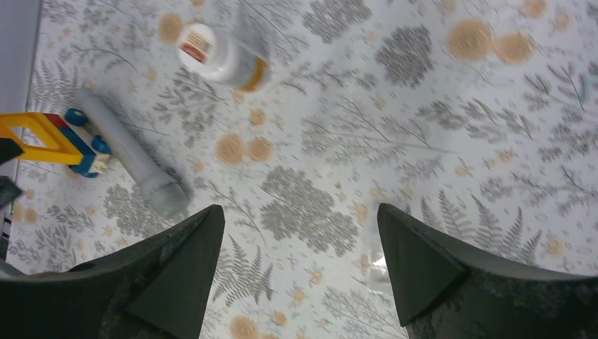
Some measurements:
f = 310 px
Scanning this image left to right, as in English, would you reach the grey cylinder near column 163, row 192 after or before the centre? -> before
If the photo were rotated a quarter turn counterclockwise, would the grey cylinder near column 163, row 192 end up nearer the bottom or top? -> bottom
